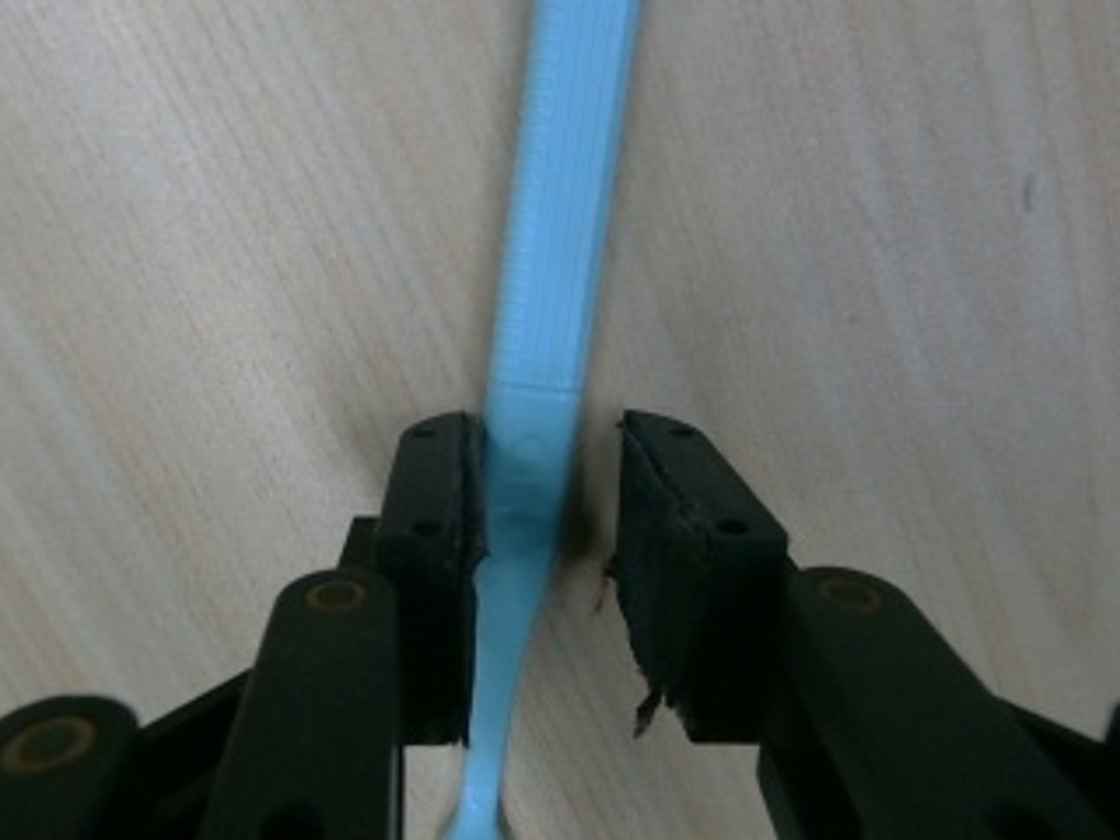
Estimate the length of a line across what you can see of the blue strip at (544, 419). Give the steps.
Physical span ≈ 1.2 cm
Edges: (485, 411), (578, 425)
Span in the image = √((578 − 485)² + (425 − 411)²) = 94 px
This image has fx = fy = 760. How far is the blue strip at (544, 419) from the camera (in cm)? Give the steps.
Depth = focal length × physical span ÷ span in the image = 760 × 1.2 ÷ 94 = 9.7 cm
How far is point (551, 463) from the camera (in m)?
0.09
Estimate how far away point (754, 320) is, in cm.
10.2
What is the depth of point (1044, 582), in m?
0.11
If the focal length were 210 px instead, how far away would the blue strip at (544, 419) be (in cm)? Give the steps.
Depth = focal length × physical span ÷ span in the image = 210 × 1.2 ÷ 94 = 2.7 cm
